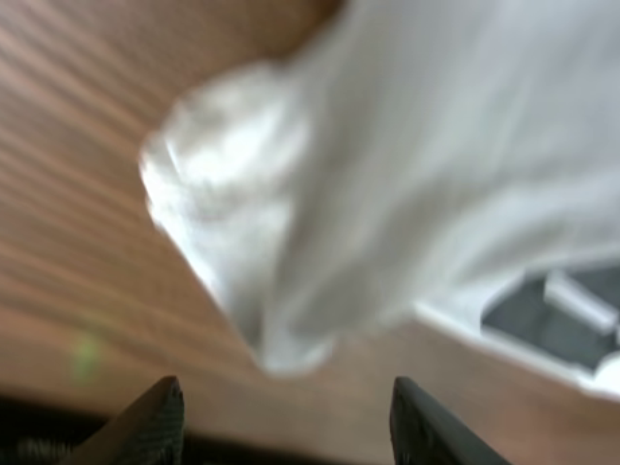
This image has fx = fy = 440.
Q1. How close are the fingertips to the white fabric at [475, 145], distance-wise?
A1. 0.074 metres

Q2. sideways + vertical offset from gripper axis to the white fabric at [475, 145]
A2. right by 0.046 metres / up by 0.047 metres

